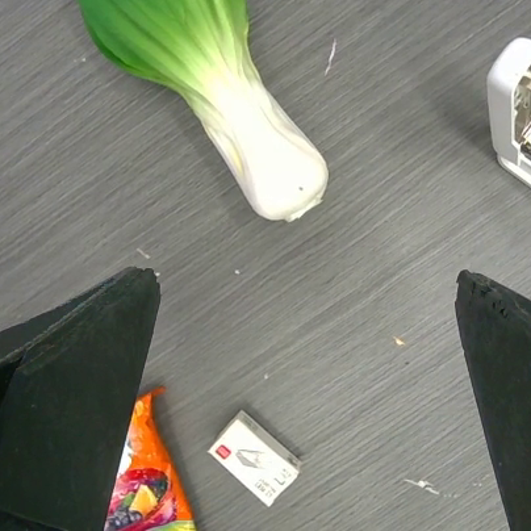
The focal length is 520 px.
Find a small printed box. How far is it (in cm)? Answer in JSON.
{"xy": [253, 455], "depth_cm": 32.8}
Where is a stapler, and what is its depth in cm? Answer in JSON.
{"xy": [521, 78], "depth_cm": 23.3}
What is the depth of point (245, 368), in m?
0.348
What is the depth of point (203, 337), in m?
0.351
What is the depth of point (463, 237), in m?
0.341
